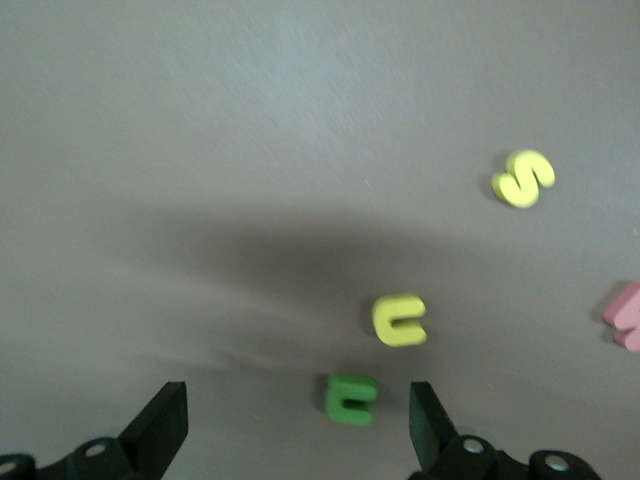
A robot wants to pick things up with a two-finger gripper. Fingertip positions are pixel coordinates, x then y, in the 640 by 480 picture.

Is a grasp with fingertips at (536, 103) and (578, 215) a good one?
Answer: No

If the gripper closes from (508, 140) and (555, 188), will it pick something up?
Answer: Yes

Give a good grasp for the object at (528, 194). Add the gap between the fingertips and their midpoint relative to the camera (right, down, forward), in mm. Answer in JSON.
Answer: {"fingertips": [[469, 132], [570, 220]], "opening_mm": 67, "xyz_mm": [93, -31, 181]}

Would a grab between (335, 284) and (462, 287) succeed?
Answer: No

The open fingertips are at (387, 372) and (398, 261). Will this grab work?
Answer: Yes

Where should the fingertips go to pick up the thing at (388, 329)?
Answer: [[350, 320], [442, 317]]

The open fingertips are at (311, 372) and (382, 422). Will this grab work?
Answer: Yes

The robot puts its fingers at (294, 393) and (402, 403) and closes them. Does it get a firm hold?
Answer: Yes

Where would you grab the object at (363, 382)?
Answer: [[304, 393], [392, 400]]

